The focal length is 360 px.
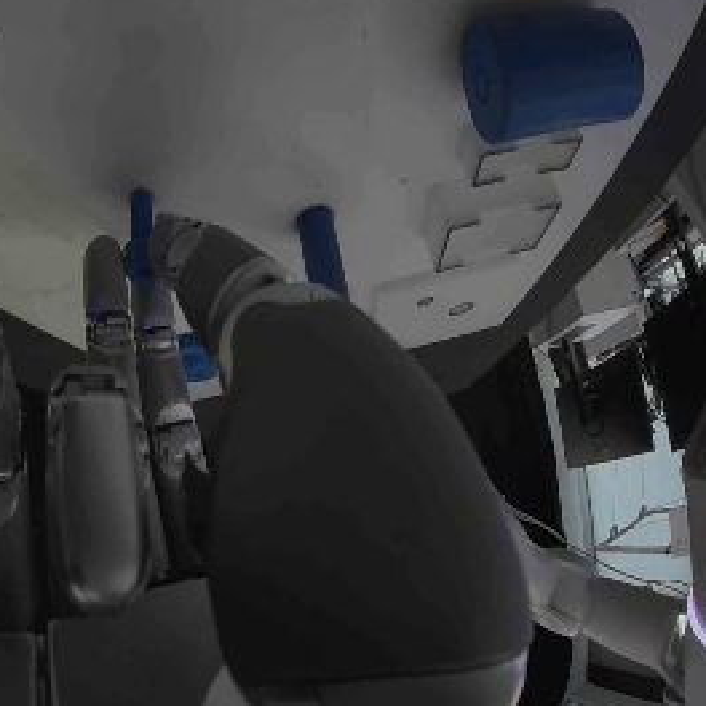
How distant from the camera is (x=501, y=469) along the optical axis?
136.5cm

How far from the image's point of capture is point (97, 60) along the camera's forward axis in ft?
0.212

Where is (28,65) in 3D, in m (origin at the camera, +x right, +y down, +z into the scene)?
(-0.076, -0.063, 0.054)

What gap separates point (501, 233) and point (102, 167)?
194 millimetres

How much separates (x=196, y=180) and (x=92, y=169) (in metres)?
0.038

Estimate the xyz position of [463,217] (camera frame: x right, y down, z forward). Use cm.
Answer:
(5.7, -5.2, 17.7)

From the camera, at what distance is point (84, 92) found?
0.069 metres

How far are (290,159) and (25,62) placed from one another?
0.294 ft

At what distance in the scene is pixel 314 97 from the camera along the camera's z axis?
0.104 m

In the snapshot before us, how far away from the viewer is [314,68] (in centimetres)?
9.5

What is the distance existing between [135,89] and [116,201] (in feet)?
0.144

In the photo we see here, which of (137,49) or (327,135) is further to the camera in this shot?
(327,135)

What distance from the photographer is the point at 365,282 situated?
24.6 centimetres

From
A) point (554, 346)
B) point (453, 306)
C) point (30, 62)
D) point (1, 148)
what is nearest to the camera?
point (30, 62)

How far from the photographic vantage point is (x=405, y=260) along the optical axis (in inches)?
9.24

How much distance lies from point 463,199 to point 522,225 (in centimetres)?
4.5

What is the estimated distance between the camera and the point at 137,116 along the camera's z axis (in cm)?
8.4

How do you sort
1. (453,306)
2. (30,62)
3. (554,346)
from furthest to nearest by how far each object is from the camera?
1. (554,346)
2. (453,306)
3. (30,62)

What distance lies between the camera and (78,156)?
8.4 centimetres

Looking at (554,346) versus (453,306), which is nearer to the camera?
(453,306)

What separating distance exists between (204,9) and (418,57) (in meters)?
0.072

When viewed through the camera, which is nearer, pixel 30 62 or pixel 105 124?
pixel 30 62

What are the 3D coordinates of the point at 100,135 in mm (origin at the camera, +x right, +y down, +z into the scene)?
(-72, -56, 82)
